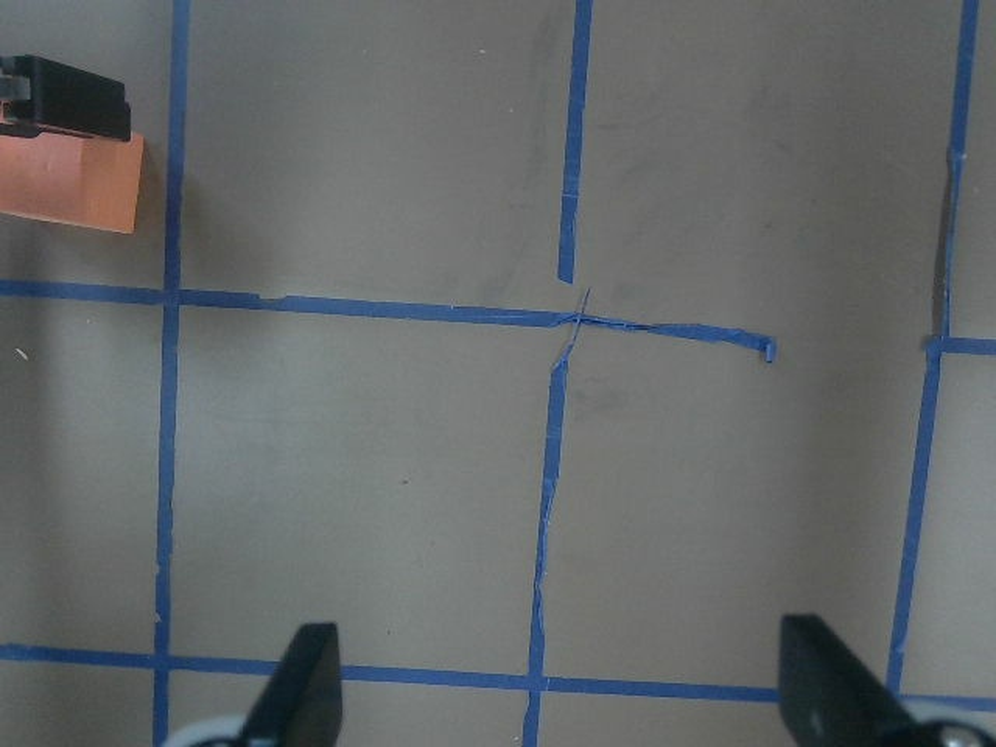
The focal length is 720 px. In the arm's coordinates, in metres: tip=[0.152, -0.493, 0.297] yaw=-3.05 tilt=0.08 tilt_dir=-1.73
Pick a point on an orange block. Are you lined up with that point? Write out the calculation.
Orange block: pixel (56, 178)
Going straight down, the gripper lands at: (516, 455)
Error right in the image ~ -0.241 m
Error up in the image ~ 0.164 m
Image right, in the arm's axes = (cos(yaw), sin(yaw)) = (cos(-3.05), sin(-3.05)) = (-0.996, -0.091)
Image up, in the arm's axes = (-sin(yaw), cos(yaw)) = (0.091, -0.996)
Move = error right * image right + error up * image up = -0.241 * (-0.996, -0.091) + 0.164 * (0.091, -0.996) = (0.255, -0.141) m
New position = tip + move = (0.152, -0.493) + (0.255, -0.141) = (0.407, -0.634) m
Length of the move = sqrt(0.255**2 + (-0.141)**2) = 0.291 m
Lined up (within 0.02 m)? 0.291 >= 0.02, so no
